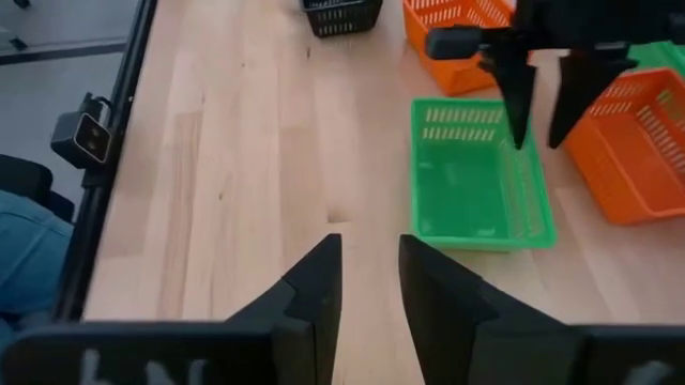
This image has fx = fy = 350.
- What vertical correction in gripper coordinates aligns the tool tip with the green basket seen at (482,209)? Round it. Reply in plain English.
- In the gripper's frame, the vertical correction needed to align with the green basket seen at (482,209) is 0.08 m down.
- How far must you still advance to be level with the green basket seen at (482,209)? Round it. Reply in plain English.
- Moving straight along its axis, the tool tip reaches the level of the green basket seen at (482,209) after 0.23 m.
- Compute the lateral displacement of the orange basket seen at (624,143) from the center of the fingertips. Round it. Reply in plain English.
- The left/right gap between the gripper fingers and the orange basket seen at (624,143) measures 0.30 m right.
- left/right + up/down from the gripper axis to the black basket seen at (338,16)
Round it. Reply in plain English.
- Aligning the claw with the black basket seen at (338,16) in the end effector's frame takes 0.02 m left and 0.12 m up.
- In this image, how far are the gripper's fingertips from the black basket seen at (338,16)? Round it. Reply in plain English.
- The straight-line distance between the gripper tips and the black basket seen at (338,16) is 0.44 m.
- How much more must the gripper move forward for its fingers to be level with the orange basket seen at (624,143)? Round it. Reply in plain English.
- Only counting the approach direction, the orange basket seen at (624,143) is forward of the fingertip plane by 0.27 m.
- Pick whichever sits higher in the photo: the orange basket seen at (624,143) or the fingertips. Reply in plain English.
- The orange basket seen at (624,143) is higher in the photo.
